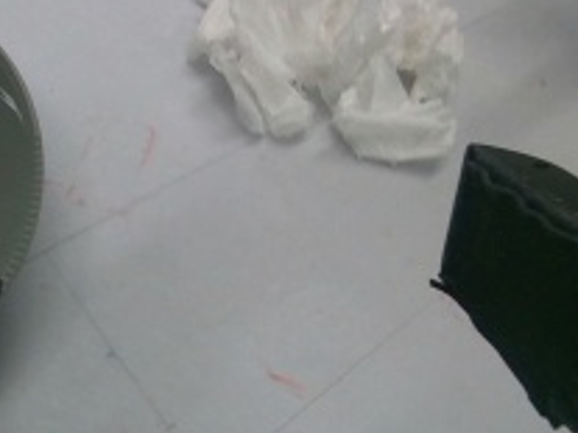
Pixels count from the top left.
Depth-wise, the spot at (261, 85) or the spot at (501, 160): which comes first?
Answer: The spot at (501, 160).
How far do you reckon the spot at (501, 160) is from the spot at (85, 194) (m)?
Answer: 0.150 m.
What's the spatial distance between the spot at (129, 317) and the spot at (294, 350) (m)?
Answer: 0.056 m.
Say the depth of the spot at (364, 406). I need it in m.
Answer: 0.201 m.
